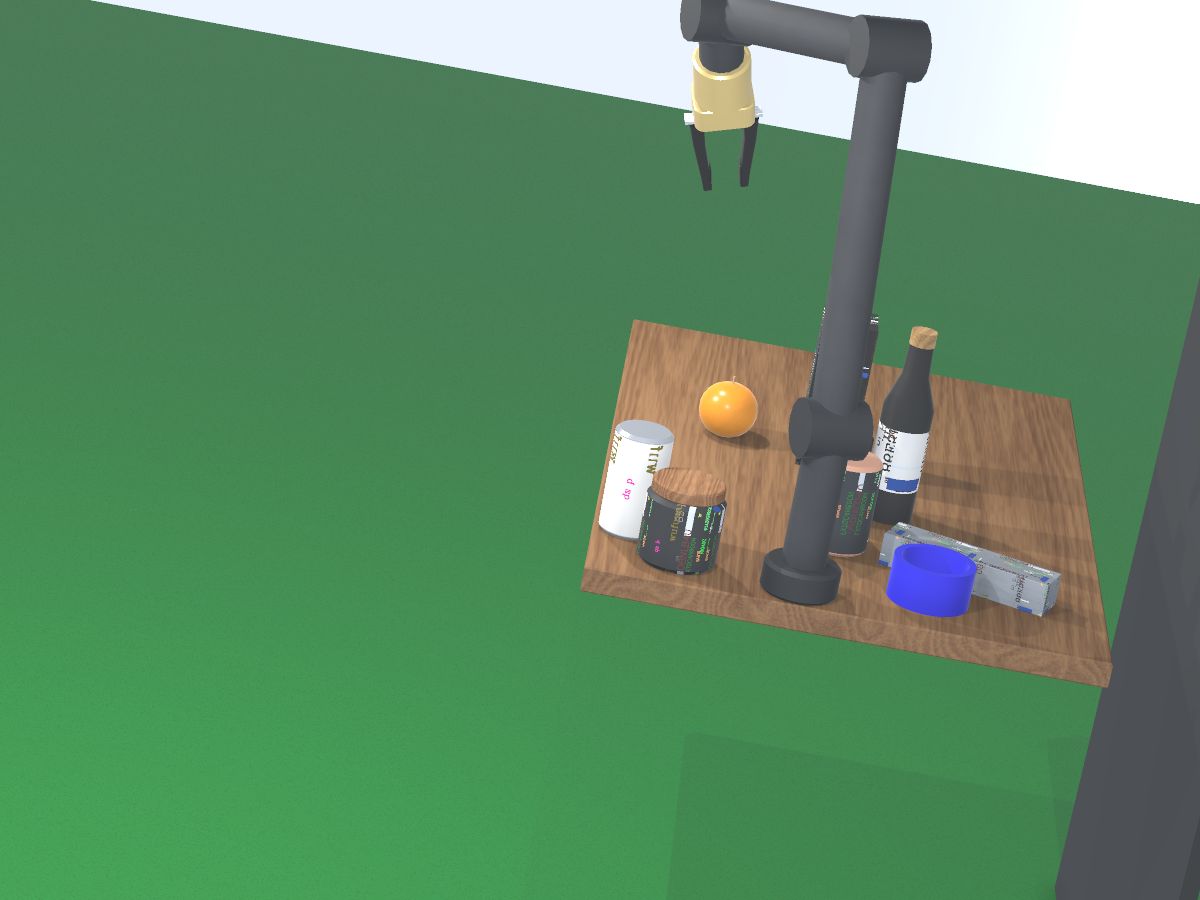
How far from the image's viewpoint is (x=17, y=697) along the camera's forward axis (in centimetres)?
510.8

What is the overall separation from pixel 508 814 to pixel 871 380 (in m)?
0.793

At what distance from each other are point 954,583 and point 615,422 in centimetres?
59.0

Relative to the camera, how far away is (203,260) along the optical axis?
7.043 m

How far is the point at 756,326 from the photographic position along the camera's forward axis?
724.5 cm

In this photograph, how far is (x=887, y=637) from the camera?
4021 mm

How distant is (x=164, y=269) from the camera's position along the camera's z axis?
6.953m

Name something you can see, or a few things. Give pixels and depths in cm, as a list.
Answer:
- can (632, 474): 408.3 cm

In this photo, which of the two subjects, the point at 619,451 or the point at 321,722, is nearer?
the point at 619,451

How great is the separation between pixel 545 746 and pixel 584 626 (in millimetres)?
462

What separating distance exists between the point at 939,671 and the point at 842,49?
79.43 inches

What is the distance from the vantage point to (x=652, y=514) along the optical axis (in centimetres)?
403.3

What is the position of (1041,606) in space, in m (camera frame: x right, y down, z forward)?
(0.491, 0.174, 4.104)

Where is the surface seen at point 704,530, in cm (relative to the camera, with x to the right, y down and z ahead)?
(11.4, 8.8, 402.5)

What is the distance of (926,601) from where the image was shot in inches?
159.44

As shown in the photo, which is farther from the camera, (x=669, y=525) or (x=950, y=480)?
(x=950, y=480)

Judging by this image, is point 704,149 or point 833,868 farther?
point 833,868

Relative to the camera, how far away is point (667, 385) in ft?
15.196
